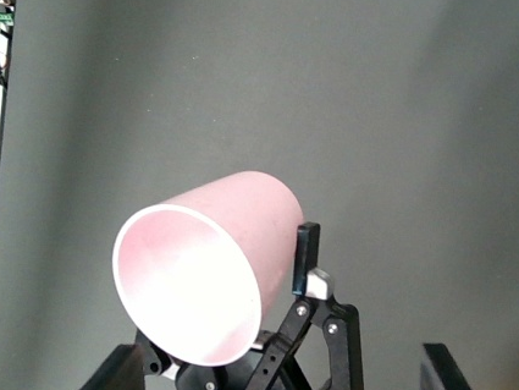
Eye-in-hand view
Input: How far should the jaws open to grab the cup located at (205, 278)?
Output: That'd be about 0.087 metres.
